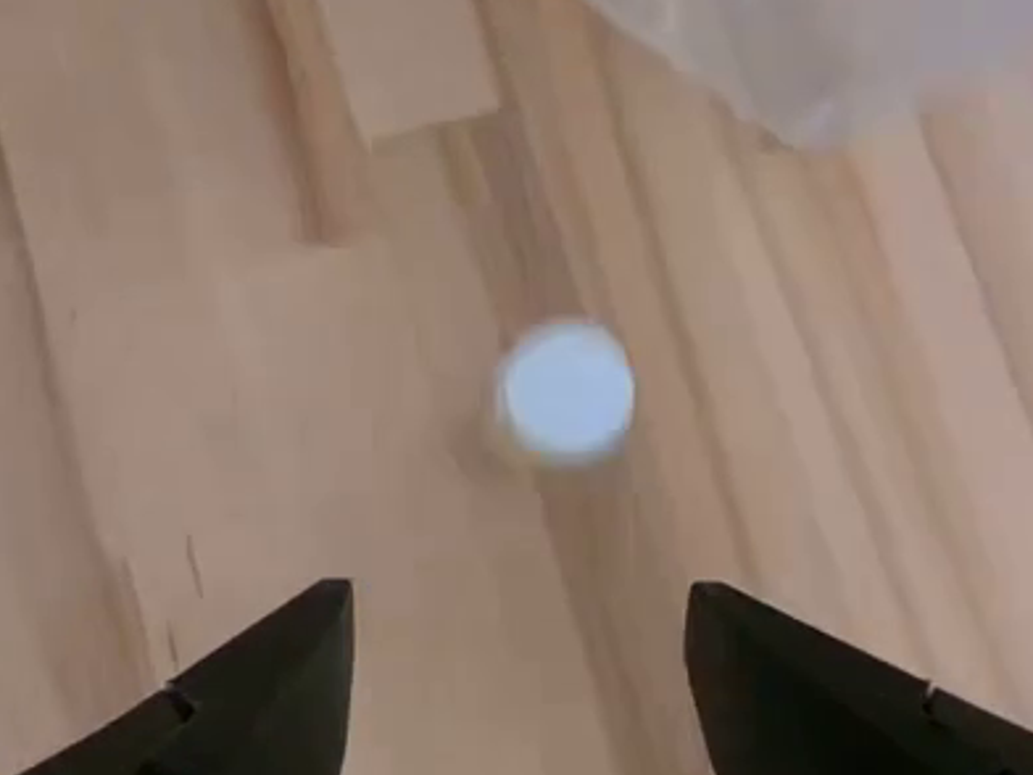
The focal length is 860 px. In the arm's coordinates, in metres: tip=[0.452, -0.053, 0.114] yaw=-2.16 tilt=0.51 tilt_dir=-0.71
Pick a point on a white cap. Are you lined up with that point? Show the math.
White cap: pixel (562, 391)
Going straight down, the gripper lands at: (463, 604)
Offset right in the picture ≈ 0.015 m
Offset up in the picture ≈ 0.042 m
Picture right, in the arm's axes = (cos(yaw), sin(yaw)) = (cos(-2.16), sin(-2.16)) = (-0.556, -0.831)
Picture up, in the arm's axes = (-sin(yaw), cos(yaw)) = (0.831, -0.556)
Move = offset right × picture right + offset up × picture up = 0.015 × (-0.556, -0.831) + 0.042 × (0.831, -0.556) = (0.027, -0.036) m
New position = tip + move = (0.452, -0.053) + (0.027, -0.036) = (0.479, -0.089) m
Length of the move = √(0.027² + (-0.036)²) = 0.045 m
Lined up (within 0.02 m)? 0.045 ≥ 0.02, so no
